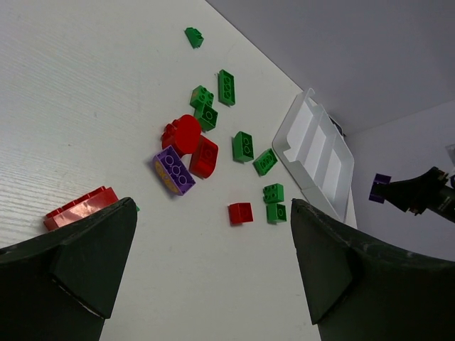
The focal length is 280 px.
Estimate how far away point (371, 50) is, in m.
0.660
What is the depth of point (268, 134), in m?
0.599
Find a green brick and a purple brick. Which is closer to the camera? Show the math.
Green brick: at (242, 142), depth ≈ 49.5 cm
Purple brick: at (169, 167), depth ≈ 37.2 cm
Comparison: 37.2 < 49.5
Answer: purple brick
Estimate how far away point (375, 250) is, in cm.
7.9
